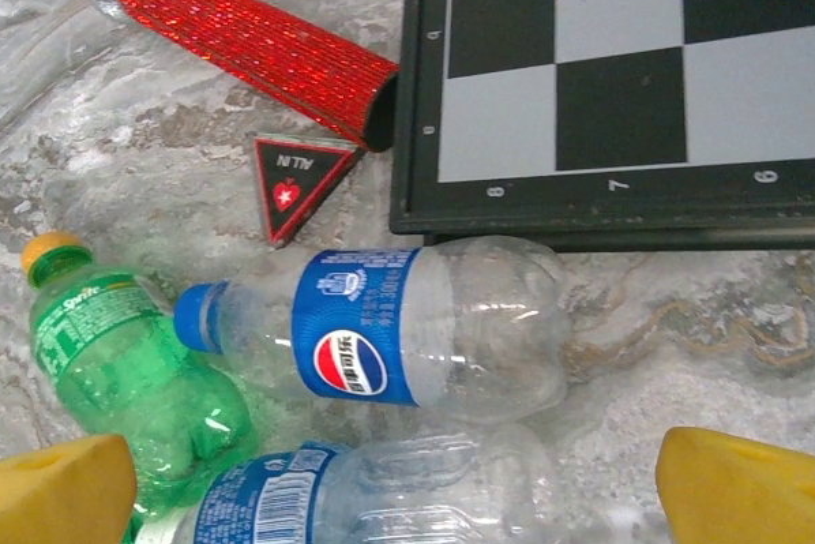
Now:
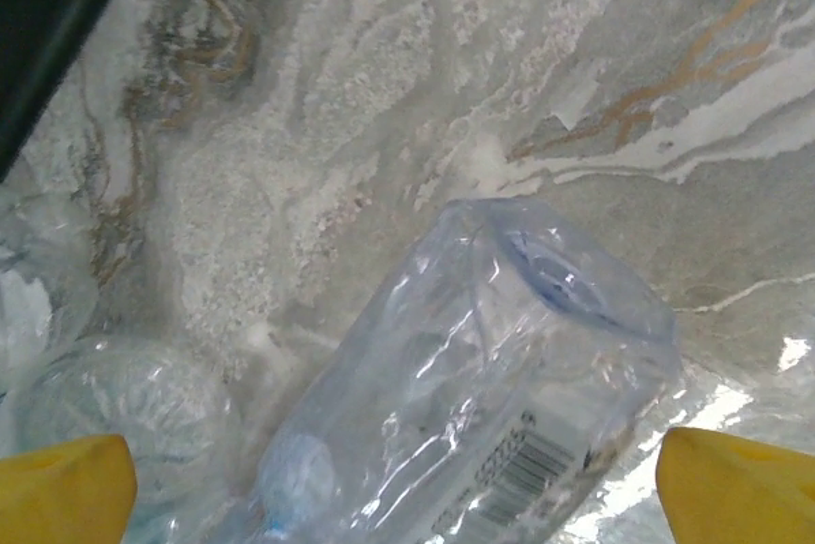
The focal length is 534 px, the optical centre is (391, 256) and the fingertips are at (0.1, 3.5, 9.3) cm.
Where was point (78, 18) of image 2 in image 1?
[677, 242]
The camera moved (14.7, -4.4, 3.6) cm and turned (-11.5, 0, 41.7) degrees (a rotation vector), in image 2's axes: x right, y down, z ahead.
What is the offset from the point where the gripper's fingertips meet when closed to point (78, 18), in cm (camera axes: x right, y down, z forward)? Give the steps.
In image 1: (677, 242)
Lens distortion: small
Without the rotation = (677, 242) rotated by (11.5, 0, -41.7) degrees = (569, -60)
Parallax in x = 569 - 78 = 491 px
Pixels from centre = 569 - 391 = 178 px
Depth = (focal length * move right - pixels from centre * move ahead) / parallax = (534 * 14.7 - 178 * 3.6) / 491 = (7849.8 - 640.8) / 491 = 7209 / 491 = 14.7 cm
Right of the camera ~ -8.7 cm
Down from the camera ~ -6.7 cm
Offset = (right, down, depth) - fingertips = (-8.7, -6.7, 14.7) - (0.1, 3.5, 9.3) = (-8.8, -10.2, 5.4) cm
Would closing now pinch that exact spot? no
